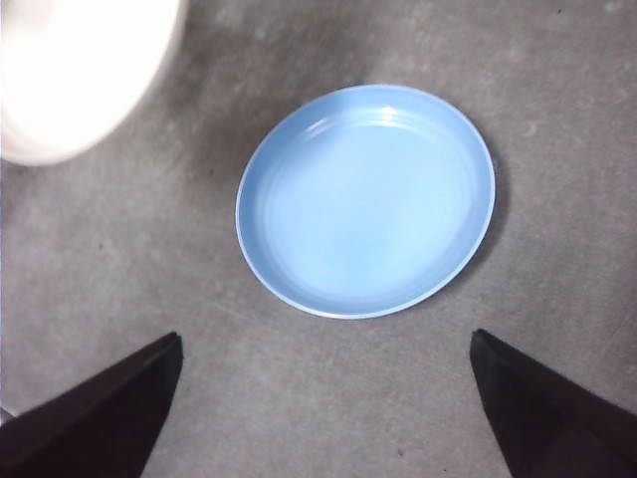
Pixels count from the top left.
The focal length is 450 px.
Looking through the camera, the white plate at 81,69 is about 30.6 centimetres away.
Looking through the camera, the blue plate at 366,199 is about 36.2 centimetres away.
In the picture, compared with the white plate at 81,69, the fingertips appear lower.
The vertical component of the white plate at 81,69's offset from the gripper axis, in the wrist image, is 6.8 centimetres up.
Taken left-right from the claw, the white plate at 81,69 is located 16.7 centimetres left.
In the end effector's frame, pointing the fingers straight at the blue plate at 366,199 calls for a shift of 3.2 centimetres right and 3.0 centimetres down.
